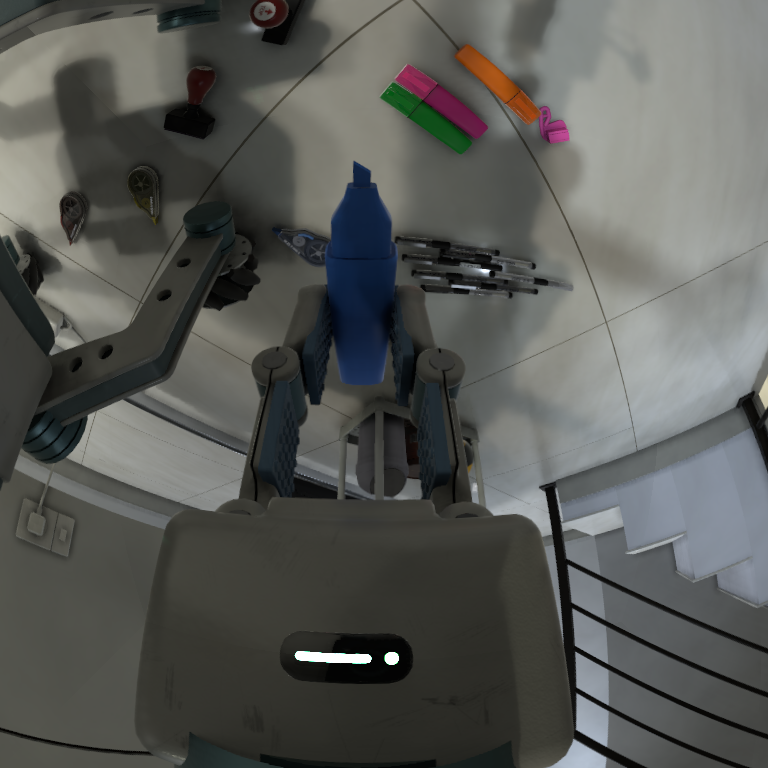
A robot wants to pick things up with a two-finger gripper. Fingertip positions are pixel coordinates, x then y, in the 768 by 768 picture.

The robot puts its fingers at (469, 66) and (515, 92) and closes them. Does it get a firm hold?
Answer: No

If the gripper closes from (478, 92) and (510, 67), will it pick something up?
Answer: Yes

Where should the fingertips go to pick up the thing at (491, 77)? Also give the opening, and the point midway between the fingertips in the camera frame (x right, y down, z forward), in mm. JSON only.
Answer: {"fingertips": [[481, 94], [510, 68]], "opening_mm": 46, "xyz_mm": [117, -316, 257]}

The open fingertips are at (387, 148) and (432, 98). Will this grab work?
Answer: No

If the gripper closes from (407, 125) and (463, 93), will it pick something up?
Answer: Yes

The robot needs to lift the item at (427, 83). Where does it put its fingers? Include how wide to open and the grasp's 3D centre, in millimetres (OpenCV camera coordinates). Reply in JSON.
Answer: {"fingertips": [[414, 132], [456, 86]], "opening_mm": 72, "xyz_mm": [54, -292, 291]}

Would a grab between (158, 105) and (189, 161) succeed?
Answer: No

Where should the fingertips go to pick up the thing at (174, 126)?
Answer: [[184, 95], [213, 103]]

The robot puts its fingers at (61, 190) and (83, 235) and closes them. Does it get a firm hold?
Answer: Yes

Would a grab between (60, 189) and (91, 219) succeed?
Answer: Yes

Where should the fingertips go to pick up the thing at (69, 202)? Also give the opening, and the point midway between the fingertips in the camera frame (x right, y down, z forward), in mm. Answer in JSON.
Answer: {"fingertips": [[57, 205], [86, 227]], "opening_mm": 68, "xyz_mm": [-473, -254, 339]}

